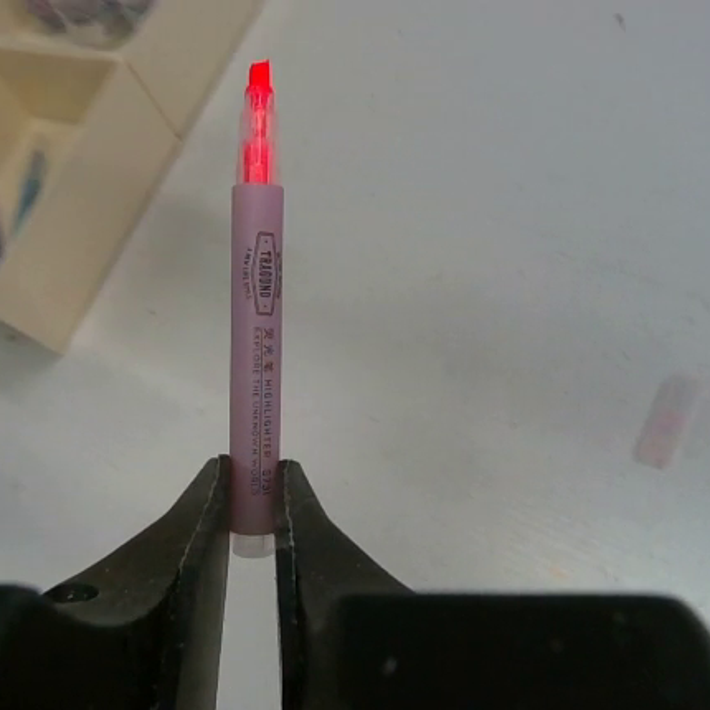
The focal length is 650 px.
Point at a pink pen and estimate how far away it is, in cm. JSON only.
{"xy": [258, 197], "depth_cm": 13.4}
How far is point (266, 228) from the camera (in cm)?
13.5
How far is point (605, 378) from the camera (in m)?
0.292
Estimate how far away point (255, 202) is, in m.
0.134
